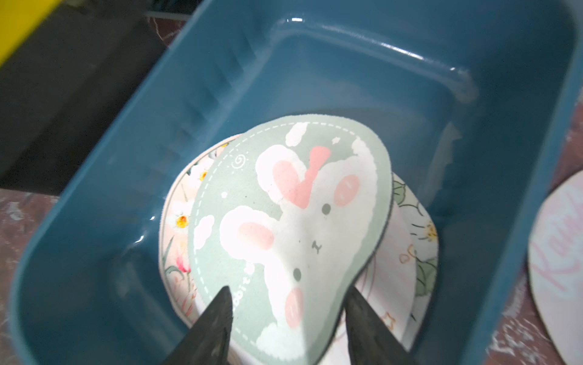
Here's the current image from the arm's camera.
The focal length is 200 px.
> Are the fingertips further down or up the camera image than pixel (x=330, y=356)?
up
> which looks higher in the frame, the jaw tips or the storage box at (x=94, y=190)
the storage box at (x=94, y=190)
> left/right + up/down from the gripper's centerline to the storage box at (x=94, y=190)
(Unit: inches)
5.8 inches to the left, then 0.4 inches up
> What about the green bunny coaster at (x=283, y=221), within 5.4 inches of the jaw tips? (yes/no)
yes
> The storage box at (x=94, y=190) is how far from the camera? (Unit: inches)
6.2 inches
